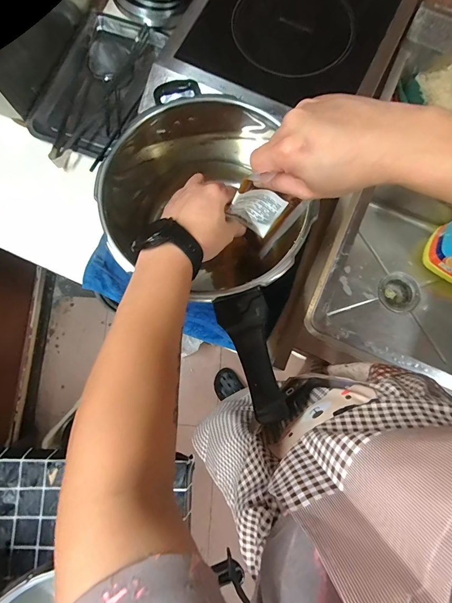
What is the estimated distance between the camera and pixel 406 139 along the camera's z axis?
241mm

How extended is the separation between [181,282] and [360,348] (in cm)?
40.9

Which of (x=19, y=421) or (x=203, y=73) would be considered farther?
(x=19, y=421)

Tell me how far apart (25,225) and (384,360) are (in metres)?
0.70

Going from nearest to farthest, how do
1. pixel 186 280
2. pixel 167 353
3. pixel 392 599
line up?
pixel 392 599, pixel 167 353, pixel 186 280

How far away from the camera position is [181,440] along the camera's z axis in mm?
1173

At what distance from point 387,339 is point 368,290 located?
0.14m

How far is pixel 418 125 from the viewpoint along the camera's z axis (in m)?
0.24

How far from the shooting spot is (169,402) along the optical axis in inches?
9.74

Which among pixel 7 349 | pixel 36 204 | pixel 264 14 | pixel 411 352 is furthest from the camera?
pixel 7 349

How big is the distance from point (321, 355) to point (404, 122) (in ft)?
1.34

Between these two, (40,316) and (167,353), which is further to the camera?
(40,316)

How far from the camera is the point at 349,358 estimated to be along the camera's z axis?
58.4 centimetres

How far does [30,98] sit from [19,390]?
3.366 feet

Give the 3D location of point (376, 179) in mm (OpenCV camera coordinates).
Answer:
(119, -96, 257)

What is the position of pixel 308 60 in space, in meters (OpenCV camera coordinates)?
(0.140, -0.410, 0.554)

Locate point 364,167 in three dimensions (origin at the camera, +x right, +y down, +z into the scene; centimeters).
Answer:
(10.7, -10.3, 25.2)

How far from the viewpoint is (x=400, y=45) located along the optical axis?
61.0 centimetres

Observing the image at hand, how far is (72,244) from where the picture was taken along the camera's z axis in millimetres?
605

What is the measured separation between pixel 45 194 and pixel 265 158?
1.696 ft

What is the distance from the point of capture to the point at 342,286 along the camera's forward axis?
0.90 meters

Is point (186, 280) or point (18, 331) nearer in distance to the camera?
point (186, 280)

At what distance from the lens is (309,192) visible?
0.28m
